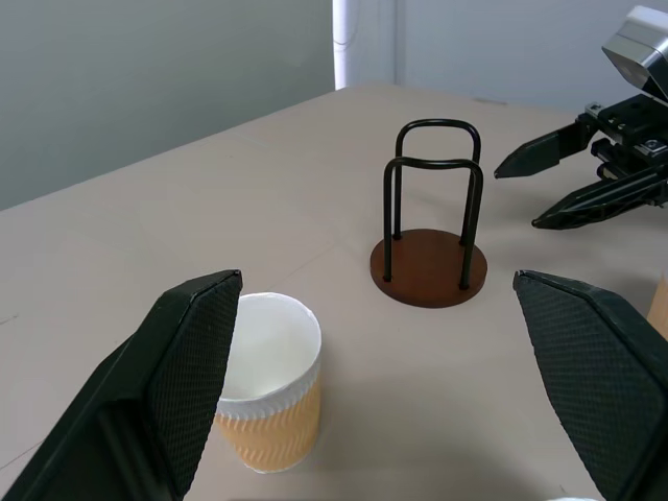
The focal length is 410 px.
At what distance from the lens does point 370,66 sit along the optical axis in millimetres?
992

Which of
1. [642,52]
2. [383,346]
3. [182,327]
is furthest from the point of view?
[383,346]

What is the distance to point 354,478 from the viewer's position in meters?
0.237

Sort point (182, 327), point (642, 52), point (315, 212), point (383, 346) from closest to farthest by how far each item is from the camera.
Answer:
point (182, 327) → point (642, 52) → point (383, 346) → point (315, 212)

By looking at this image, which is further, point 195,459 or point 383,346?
point 383,346

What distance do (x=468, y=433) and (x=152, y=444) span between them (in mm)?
234

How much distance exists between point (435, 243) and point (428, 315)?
0.297 feet

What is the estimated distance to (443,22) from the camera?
0.883 metres

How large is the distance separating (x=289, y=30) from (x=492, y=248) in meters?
0.701

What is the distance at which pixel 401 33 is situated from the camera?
95.7 centimetres

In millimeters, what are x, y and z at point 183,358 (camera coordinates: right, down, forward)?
(-25, 18, 68)

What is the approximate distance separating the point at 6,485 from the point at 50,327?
0.146 meters

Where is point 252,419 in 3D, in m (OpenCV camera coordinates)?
(-0.040, 0.080, 0.196)

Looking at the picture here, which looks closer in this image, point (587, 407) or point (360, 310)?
point (587, 407)

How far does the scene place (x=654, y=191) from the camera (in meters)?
0.263

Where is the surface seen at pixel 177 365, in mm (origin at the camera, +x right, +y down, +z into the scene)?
(-26, 18, 67)

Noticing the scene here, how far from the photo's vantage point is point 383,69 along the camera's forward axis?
3.298ft

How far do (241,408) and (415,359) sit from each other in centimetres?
15.1

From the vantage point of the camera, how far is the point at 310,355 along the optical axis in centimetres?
21.7

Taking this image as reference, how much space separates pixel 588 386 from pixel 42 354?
0.396 m

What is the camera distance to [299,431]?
0.737 ft

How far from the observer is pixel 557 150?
1.045 ft

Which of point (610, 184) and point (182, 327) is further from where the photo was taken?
point (610, 184)
